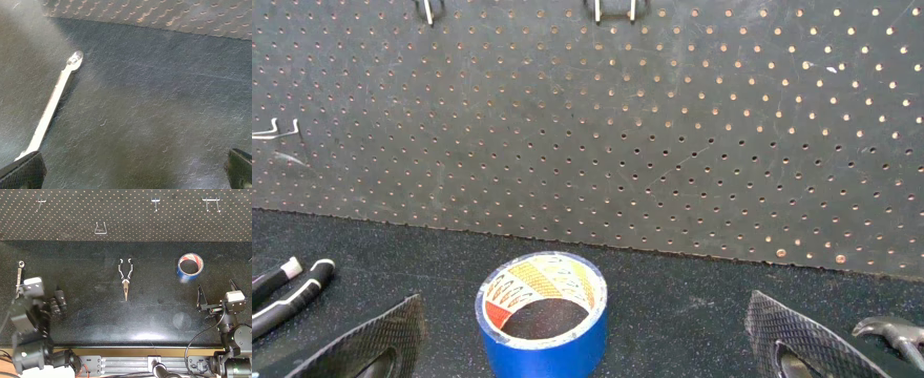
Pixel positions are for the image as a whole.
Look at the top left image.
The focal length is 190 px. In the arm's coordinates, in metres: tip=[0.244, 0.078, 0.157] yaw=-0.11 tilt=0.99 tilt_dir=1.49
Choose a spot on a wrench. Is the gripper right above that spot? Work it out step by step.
Wrench: pixel (56, 104)
Going straight down, the gripper lands at: (142, 185)
Gap right in the picture ~ -0.132 m
Gap up in the picture ~ 0.106 m
Picture right, in the arm's axes = (cos(yaw), sin(yaw)) = (cos(-0.11), sin(-0.11)) = (0.994, -0.110)
Picture up, in the arm's axes = (-sin(yaw), cos(yaw)) = (0.110, 0.994)
Move = gap right * picture right + gap up * picture up = -0.132 * (0.994, -0.110) + 0.106 * (0.110, 0.994) = (-0.120, 0.120) m
Target = tip + move = (0.244, 0.078) + (-0.120, 0.120) = (0.124, 0.198) m
Length of the move = sqrt((-0.120)**2 + 0.120**2) = 0.170 m
Lined up (within 0.02 m)? 0.170 >= 0.02, so no
